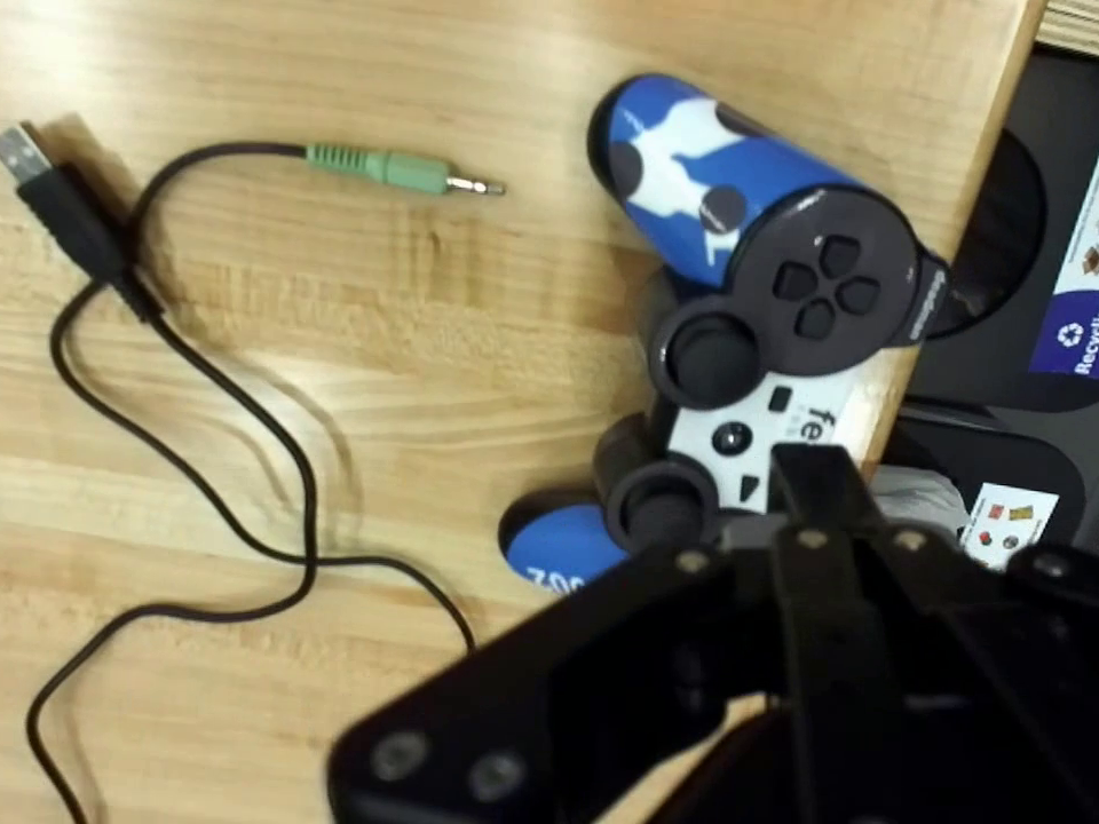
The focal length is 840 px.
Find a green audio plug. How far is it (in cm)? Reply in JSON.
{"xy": [388, 169], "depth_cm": 21.9}
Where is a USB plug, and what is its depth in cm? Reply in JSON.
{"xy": [72, 218], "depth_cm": 22.1}
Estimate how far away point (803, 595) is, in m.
0.107
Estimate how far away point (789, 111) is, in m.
0.221
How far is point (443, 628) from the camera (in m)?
0.296
